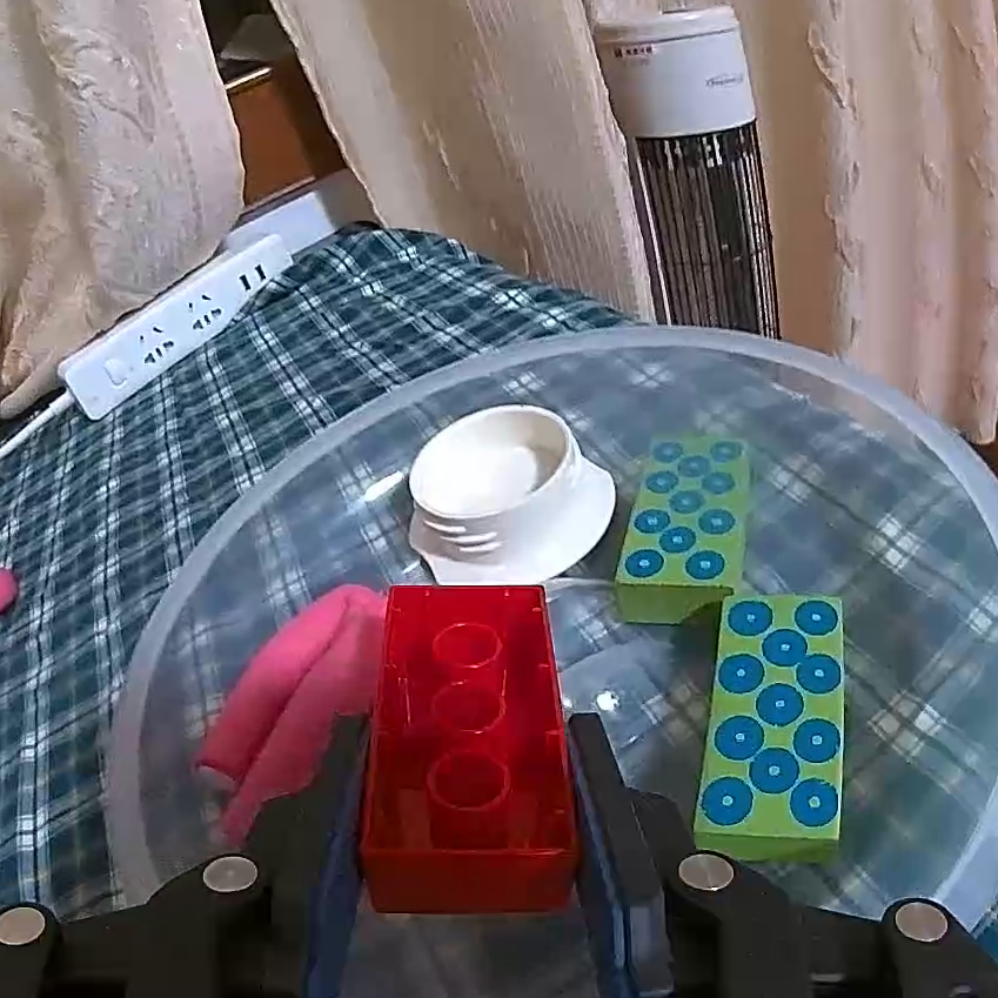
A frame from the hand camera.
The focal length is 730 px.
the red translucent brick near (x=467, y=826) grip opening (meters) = 0.031
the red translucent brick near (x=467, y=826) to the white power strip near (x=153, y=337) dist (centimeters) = 44.7
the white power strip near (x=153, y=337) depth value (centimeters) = 44.6
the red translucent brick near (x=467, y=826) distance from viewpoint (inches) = 4.0
